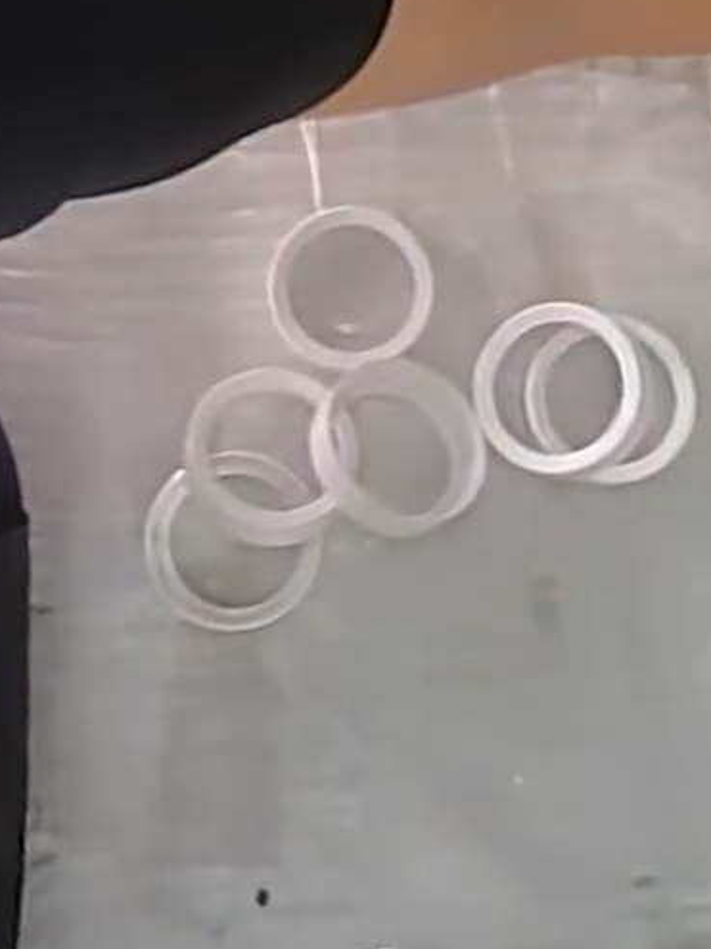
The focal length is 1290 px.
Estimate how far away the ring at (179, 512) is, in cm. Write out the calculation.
Endpoints: (232, 450), (232, 636)
True span ≈ 5.8 cm
Span in pixels = 636 − 450 = 186 px
Distance = focal length × true span / span in pixels = 1290 × 5.8 / 186 = 40.2 cm
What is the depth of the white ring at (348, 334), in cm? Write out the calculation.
Endpoints: (265, 287), (435, 287)
True span ≈ 5.5 cm
Span in pixels = 435 − 265 = 170 px
Distance = focal length × true span / span in pixels = 1290 × 5.5 / 170 = 41.7 cm
